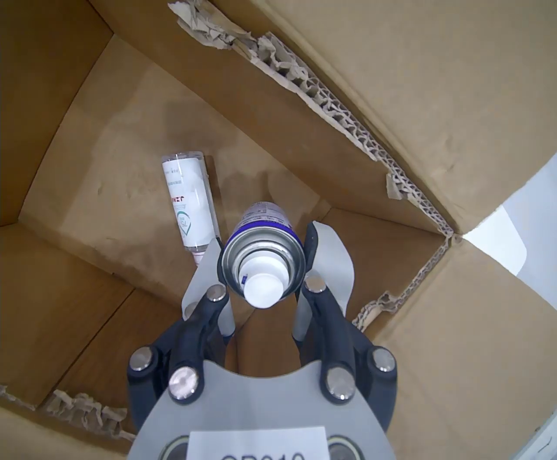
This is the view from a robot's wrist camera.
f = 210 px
Query: How much distance separates the camera from the box at 122,152?
A: 211 millimeters
B: 988 millimeters
C: 456 millimeters
Result: A
Query: Camera distance of the bottle at 188,204?
A: 201 millimeters
B: 2043 millimeters
C: 436 millimeters
D: 943 millimeters
Result: A
Query: what depth is point 206,76 at
A: 147 millimeters
B: 31 millimeters
C: 68 millimeters
D: 14 millimeters
Result: A
